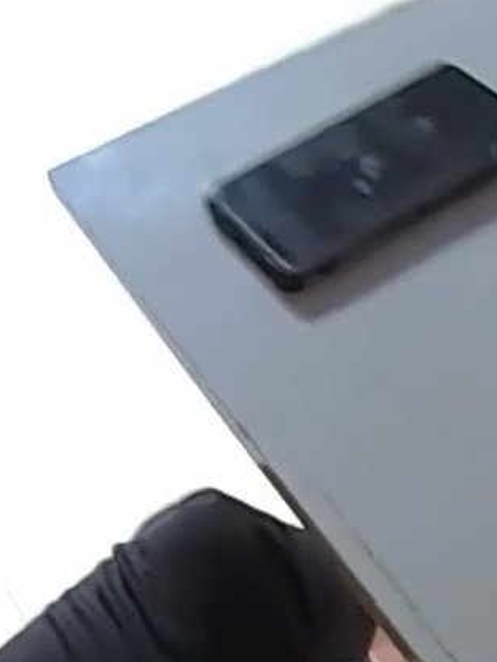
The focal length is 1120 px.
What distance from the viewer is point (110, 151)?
0.62 metres

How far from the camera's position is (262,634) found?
608mm

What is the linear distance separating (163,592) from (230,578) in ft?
0.14

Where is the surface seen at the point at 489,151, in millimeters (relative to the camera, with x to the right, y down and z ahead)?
(127, -95, 593)

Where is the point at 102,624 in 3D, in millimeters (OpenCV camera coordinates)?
(-77, 155, 591)

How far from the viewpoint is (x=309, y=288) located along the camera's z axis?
551 millimetres

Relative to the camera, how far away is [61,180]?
2.048 ft

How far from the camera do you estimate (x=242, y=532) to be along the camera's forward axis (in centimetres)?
64.4

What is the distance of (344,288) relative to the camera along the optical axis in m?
0.55

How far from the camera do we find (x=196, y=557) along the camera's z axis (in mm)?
626

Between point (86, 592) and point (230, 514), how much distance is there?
0.10 meters

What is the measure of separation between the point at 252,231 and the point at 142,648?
0.22 metres

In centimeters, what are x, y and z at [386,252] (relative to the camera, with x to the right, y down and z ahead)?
(6.9, -4.0, 56.3)

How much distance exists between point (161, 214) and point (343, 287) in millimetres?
113

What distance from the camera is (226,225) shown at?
1.875ft

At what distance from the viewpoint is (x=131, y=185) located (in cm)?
60.6

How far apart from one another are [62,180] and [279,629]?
274 mm
